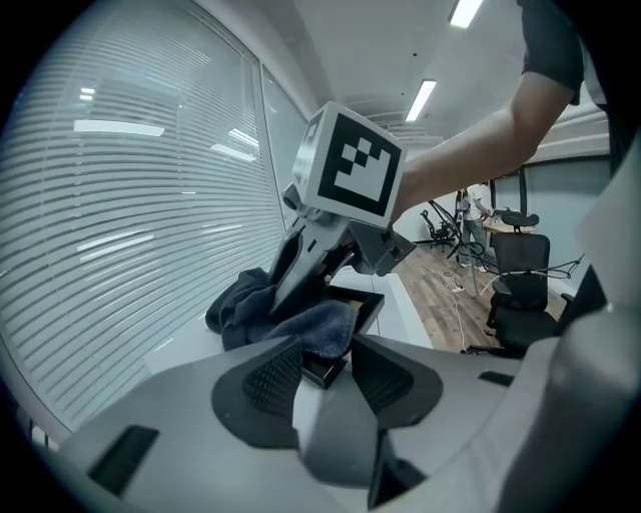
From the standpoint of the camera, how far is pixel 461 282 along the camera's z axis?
1.691m

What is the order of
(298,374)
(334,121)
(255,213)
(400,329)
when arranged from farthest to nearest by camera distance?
(255,213), (400,329), (298,374), (334,121)

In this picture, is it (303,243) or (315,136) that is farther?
(303,243)

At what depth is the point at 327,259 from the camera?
0.117 m

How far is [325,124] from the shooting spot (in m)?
0.063

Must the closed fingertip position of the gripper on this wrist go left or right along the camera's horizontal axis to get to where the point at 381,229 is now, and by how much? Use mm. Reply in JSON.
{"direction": "right", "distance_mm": 35}

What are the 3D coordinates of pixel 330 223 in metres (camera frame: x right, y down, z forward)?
(0.006, -0.025, 0.109)

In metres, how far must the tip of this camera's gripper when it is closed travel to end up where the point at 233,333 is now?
0.094

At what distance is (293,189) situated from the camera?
0.127 metres

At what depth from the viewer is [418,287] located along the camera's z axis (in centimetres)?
183.0

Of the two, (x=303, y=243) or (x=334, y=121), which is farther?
(x=303, y=243)

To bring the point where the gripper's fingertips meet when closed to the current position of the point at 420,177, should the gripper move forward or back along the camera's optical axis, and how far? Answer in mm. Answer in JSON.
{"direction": "forward", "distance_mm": 28}

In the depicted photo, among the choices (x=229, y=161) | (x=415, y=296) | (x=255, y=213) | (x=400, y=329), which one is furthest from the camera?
(x=415, y=296)

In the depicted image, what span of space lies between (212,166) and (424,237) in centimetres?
433.2

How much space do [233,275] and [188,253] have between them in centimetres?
17.6

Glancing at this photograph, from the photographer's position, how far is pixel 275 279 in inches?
6.72

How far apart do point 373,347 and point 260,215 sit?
69.3 cm

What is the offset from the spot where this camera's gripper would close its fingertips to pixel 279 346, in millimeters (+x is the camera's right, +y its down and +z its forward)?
(-32, -3, -32)

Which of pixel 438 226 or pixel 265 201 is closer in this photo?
pixel 265 201

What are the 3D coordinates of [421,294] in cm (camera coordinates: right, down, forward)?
(123.5, 45.8, 167.1)

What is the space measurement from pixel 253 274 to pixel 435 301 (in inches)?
77.49

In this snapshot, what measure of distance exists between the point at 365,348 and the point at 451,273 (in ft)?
9.161

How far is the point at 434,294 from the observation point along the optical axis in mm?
1610

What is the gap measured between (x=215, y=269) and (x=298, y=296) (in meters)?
0.428

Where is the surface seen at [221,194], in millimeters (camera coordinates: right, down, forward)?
(-348, -217, 445)

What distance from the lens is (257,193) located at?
2.059ft

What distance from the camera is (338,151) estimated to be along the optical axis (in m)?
0.071
